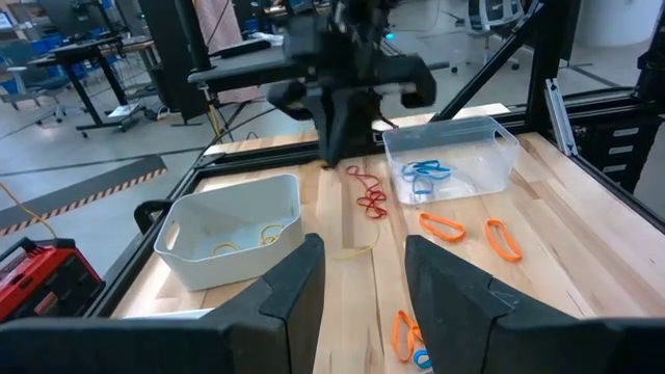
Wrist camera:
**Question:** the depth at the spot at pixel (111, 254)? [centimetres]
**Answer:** 202.4 cm.

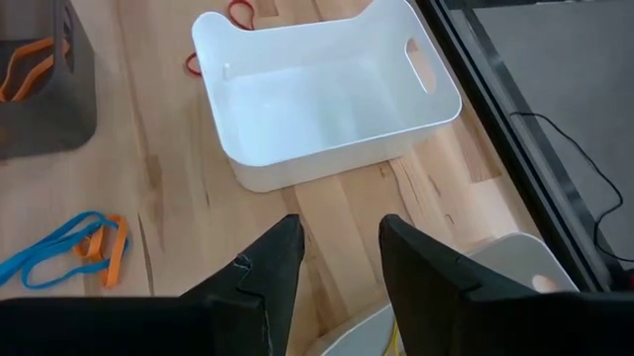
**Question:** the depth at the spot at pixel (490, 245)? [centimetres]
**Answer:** 23.4 cm.

